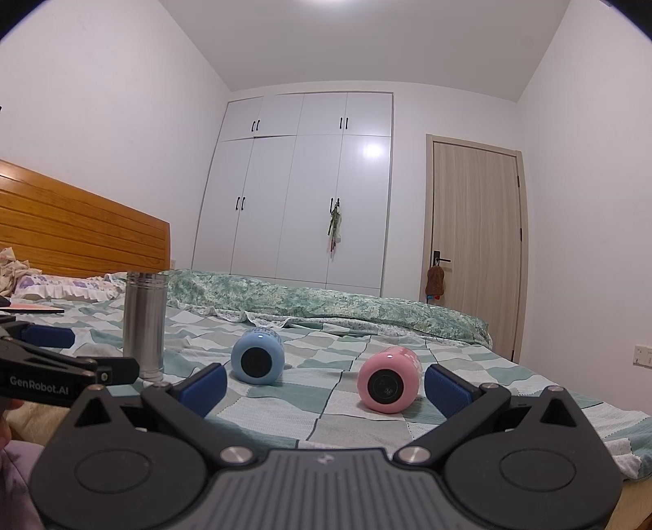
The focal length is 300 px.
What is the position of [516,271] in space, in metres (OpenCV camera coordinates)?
(1.578, -0.197, 2.183)

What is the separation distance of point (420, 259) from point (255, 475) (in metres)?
2.430

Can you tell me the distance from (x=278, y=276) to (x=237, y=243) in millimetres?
513

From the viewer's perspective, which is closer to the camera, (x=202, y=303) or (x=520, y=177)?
(x=202, y=303)

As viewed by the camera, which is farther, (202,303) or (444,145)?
(444,145)

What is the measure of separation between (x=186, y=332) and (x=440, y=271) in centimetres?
200.2

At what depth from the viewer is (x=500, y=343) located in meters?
2.186

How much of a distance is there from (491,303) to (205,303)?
2.096m

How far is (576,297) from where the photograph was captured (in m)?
1.455

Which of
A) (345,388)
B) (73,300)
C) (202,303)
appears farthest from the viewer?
(202,303)

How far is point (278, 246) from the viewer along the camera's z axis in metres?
2.555

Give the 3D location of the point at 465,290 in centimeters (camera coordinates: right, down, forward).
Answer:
(110.6, -3.8, 225.9)

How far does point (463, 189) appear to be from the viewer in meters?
2.291

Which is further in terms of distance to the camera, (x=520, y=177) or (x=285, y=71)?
(x=285, y=71)

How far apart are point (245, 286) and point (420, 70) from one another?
8.498 ft

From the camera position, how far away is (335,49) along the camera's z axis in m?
2.122

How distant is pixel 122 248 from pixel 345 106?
232.0cm

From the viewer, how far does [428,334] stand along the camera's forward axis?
3.626 ft

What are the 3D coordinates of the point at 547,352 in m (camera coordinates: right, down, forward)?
(1.582, 0.416, 1.744)

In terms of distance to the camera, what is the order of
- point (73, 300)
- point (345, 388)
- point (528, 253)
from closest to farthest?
point (345, 388) < point (73, 300) < point (528, 253)

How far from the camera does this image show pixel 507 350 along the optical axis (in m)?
2.172

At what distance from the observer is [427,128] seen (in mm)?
2368

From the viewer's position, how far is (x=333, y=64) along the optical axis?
233.1cm
